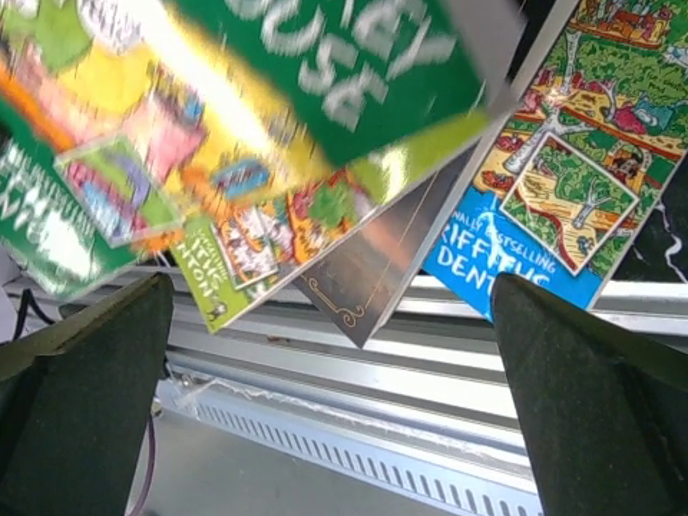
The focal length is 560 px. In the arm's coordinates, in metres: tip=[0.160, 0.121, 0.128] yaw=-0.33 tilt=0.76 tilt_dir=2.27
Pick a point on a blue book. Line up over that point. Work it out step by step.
Blue book: pixel (661, 33)
Spot straight below the gripper: (464, 184)
Gap right in the picture ~ 0.047 m
Gap up in the picture ~ 0.055 m
Picture right, in the arm's axes = (cos(yaw), sin(yaw)) = (cos(-0.33), sin(-0.33)) = (0.946, -0.324)
Picture up, in the arm's axes = (-sin(yaw), cos(yaw)) = (0.324, 0.946)
Move = gap right * picture right + gap up * picture up = 0.047 * (0.946, -0.324) + 0.055 * (0.324, 0.946) = (0.062, 0.037) m
Goal = tip + move = (0.160, 0.121) + (0.062, 0.037) = (0.222, 0.158) m
Distance to move = sqrt(0.062**2 + 0.037**2) = 0.072 m
Lined up already (within 0.02 m)? 0.072 >= 0.02, so no
